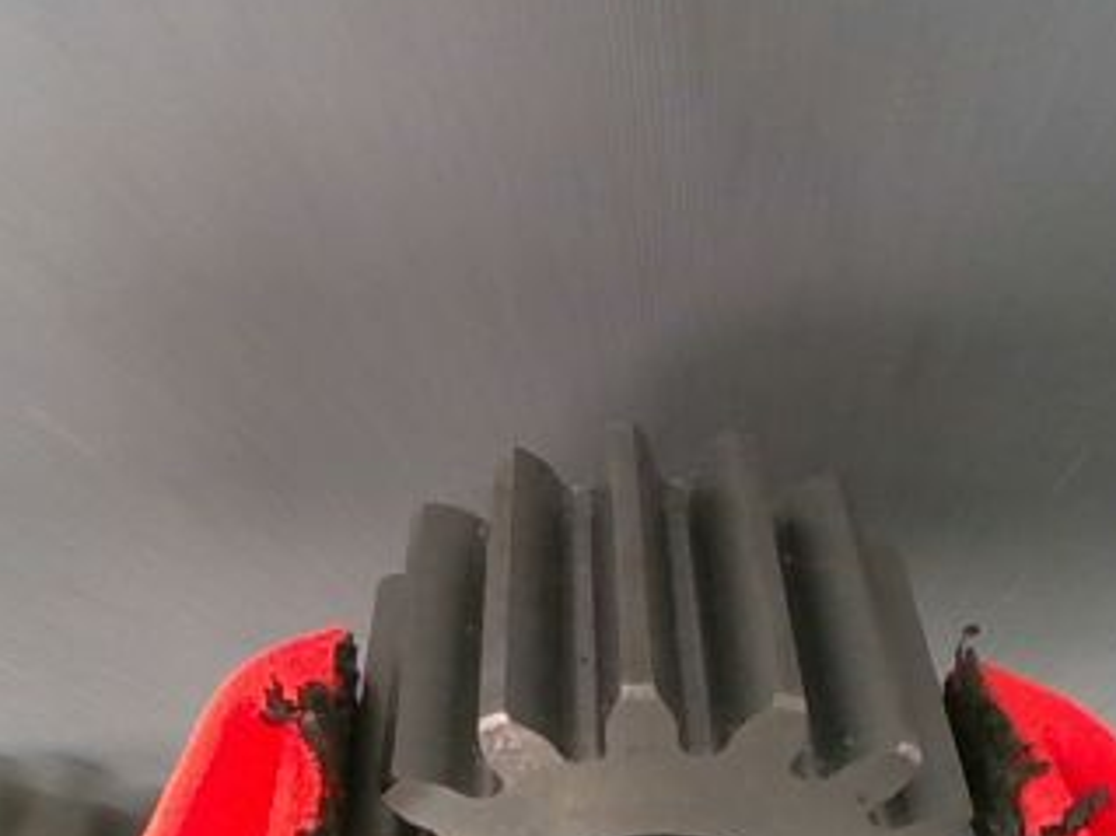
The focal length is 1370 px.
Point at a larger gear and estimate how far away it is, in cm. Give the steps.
Location: (659, 760)
Edge pixels: (361, 724), (958, 763)
Span in the image = √((958 - 361)² + (763 - 724)²) = 598 px
True span ≈ 3.7 cm
Depth = focal length · true span / span in the image = 1370 · 3.7 / 598 = 8.5 cm
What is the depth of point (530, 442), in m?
0.123
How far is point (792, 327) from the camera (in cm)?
11.7
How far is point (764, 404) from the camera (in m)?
0.121
